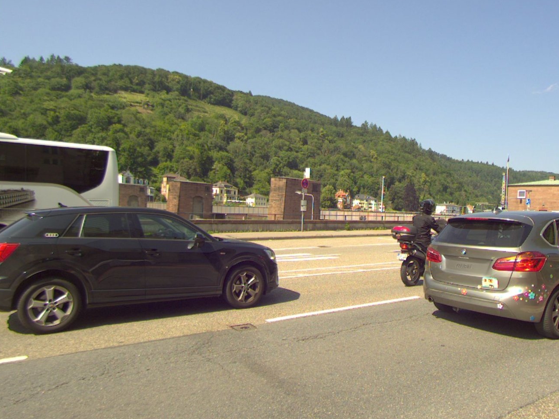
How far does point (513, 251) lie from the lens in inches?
195

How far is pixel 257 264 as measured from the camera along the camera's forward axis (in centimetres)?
699

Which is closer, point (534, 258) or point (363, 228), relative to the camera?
point (534, 258)

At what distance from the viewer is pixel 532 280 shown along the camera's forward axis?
481cm

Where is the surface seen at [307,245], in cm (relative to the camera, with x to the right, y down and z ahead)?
(127, 151, 1851)

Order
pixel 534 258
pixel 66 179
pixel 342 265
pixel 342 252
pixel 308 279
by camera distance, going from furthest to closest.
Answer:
pixel 342 252 > pixel 66 179 > pixel 342 265 > pixel 308 279 > pixel 534 258

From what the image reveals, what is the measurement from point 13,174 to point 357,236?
16.7 meters

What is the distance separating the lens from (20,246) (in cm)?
519

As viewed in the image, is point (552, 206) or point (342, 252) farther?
point (552, 206)

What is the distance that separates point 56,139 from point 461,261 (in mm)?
12588

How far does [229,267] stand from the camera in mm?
6553

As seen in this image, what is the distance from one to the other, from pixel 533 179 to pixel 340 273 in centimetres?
7015

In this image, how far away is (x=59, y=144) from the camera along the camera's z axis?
1365cm

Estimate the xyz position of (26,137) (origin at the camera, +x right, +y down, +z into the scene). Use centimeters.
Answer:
(-740, -203, 1317)

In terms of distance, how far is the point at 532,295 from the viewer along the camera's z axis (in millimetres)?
4874

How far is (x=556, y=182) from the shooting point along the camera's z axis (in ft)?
209

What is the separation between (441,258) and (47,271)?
513cm

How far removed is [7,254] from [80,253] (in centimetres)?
74

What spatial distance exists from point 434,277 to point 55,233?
4.93m

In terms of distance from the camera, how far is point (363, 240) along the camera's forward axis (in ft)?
72.4

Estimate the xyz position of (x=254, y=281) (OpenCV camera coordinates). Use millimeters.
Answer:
(-377, 1089, 6723)

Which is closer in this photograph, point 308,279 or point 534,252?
point 534,252

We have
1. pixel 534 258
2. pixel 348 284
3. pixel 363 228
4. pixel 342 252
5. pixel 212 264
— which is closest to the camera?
pixel 534 258
